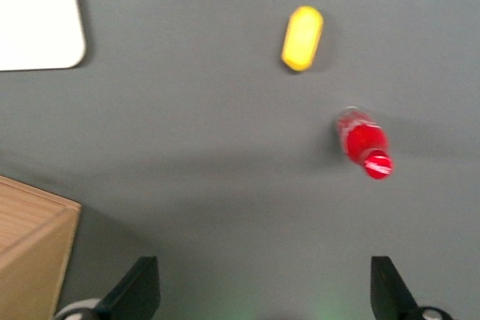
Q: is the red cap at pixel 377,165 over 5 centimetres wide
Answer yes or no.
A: no
